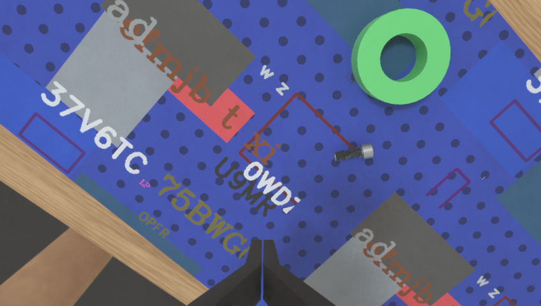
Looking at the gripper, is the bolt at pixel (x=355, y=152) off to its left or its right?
Right
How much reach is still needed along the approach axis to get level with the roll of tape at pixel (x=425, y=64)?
0.101 m
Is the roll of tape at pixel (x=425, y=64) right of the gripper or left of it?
Right
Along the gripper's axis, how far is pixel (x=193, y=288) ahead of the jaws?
0.122 m
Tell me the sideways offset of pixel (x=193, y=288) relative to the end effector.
0.061 m to the left
